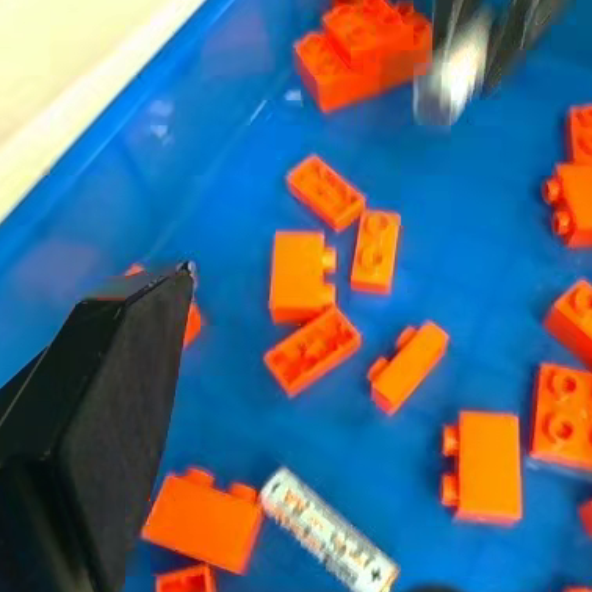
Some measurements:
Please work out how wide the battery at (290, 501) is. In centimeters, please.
1.2 cm
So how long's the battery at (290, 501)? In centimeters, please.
4.5 cm
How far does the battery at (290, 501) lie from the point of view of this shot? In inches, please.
7.0 in
